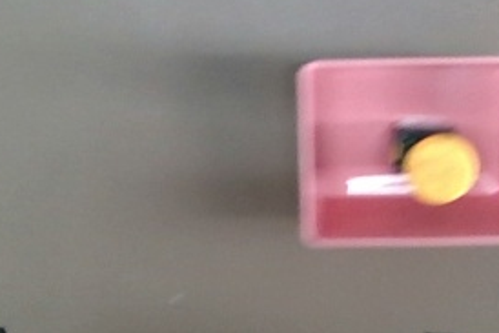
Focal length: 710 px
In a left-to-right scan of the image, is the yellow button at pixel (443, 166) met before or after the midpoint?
After
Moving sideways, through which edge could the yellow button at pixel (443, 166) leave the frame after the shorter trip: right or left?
Right
